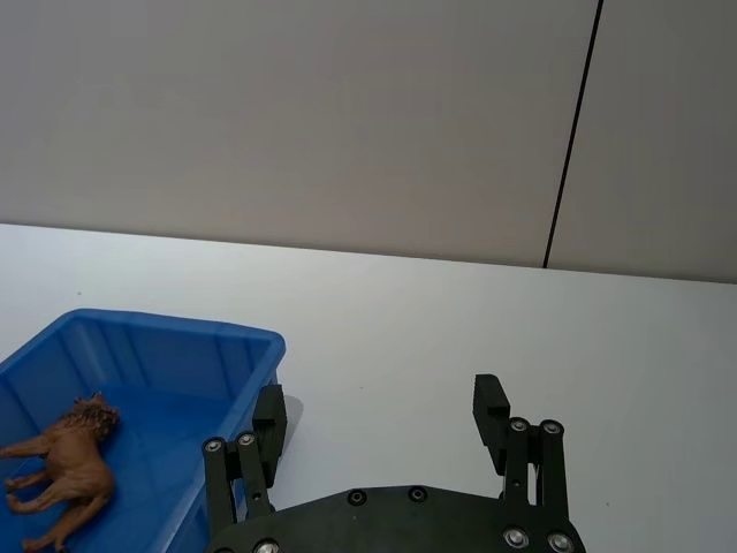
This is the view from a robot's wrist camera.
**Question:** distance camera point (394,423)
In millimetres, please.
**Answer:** 346 mm

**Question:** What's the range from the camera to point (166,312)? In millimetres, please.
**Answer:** 468 mm

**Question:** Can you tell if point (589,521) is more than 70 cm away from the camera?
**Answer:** no

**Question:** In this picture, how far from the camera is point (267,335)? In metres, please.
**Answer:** 0.320 m

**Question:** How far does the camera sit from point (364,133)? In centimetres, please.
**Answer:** 49.2 cm

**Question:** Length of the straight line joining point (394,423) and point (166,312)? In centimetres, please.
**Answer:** 26.9 cm

